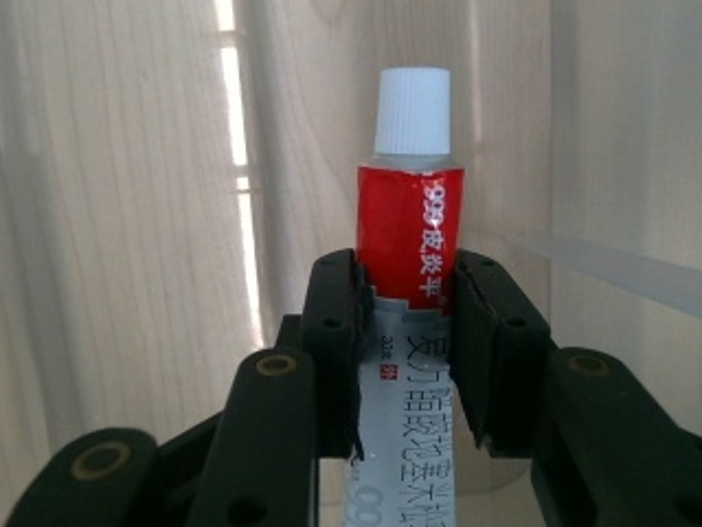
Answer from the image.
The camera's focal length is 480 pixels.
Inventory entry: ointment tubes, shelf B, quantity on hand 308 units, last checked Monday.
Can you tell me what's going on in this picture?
A black two-fingered gripper is holding a capped tube with red and silver-grey packaging and Chinese writing, in front of a pale wood-grain surface.

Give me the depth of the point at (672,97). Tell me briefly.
About 15.4cm from the camera.

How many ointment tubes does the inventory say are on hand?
308 units

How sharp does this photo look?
Somewhat soft and grainy

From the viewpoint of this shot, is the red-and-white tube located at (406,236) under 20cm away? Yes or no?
Yes.

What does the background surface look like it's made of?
Pale wood or wood-effect laminate

